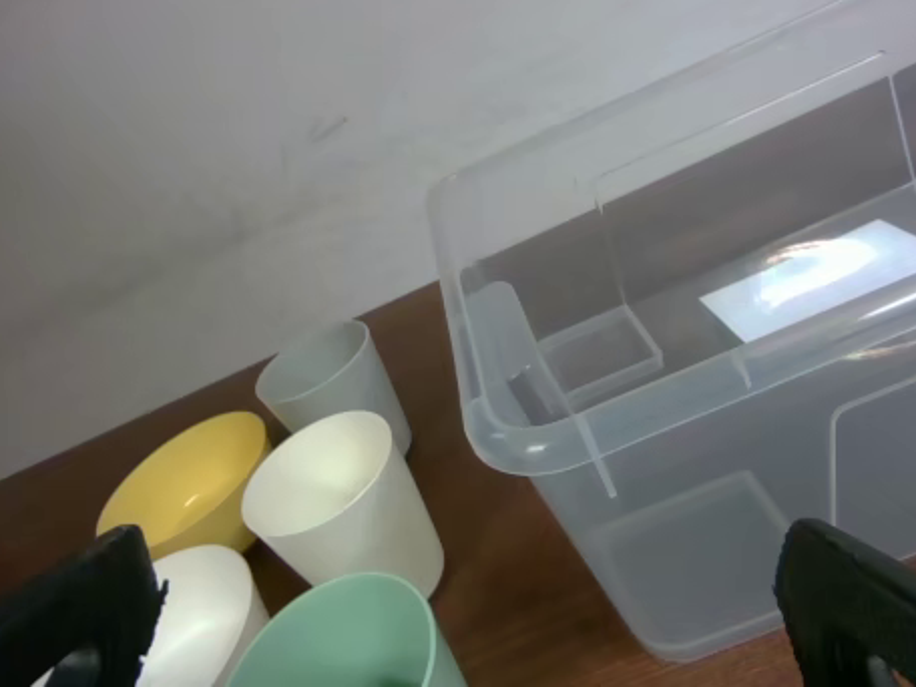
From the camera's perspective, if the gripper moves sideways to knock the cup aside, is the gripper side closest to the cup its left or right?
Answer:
left
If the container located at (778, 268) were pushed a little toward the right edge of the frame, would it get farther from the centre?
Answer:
yes
